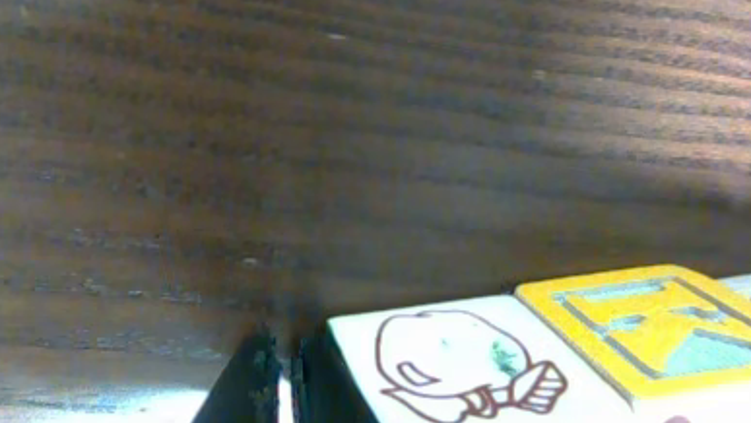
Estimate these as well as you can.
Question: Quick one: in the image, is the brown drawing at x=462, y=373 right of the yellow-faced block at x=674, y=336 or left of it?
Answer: Left

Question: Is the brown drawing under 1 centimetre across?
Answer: Nope

